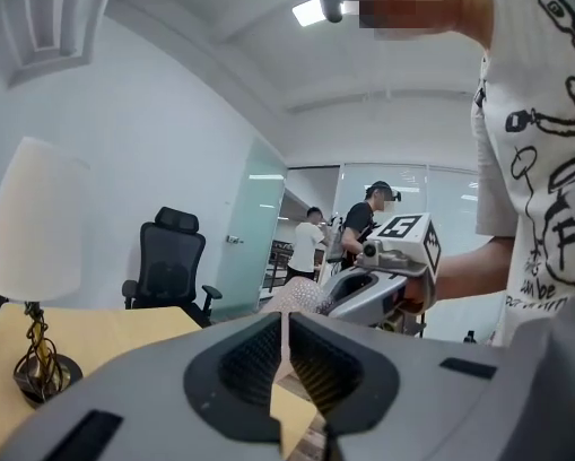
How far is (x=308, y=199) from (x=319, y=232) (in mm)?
1757

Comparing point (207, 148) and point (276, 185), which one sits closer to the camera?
point (207, 148)

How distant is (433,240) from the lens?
17.6cm

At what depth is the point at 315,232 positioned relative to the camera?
2.120m

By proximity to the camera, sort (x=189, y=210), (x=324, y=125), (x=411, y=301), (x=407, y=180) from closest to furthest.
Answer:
(x=411, y=301), (x=189, y=210), (x=407, y=180), (x=324, y=125)

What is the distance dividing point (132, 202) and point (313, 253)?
6.562ft

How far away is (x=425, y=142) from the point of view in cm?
167.9

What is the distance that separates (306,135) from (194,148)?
1.797 m

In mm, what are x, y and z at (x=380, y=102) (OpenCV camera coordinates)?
(1378, -1893, 2005)

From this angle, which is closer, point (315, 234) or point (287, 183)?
point (315, 234)

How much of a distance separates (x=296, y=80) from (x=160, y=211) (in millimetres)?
2530

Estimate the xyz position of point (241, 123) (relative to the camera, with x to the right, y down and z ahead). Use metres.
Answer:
(-0.548, -1.283, 1.811)

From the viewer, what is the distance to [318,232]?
2.116 meters

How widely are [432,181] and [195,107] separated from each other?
8.697 ft

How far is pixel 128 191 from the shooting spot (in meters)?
1.020

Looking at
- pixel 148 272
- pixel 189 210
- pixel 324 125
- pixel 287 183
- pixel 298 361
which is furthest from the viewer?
pixel 287 183

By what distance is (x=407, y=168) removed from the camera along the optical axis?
1.769 m

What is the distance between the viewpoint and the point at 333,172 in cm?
255.3

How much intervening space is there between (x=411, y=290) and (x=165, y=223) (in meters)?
1.456

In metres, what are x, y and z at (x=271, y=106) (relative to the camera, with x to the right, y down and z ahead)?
(-0.234, -1.916, 2.297)

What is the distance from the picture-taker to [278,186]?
2536 millimetres

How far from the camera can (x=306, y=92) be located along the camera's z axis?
215.3cm

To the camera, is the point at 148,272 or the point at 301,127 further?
the point at 301,127
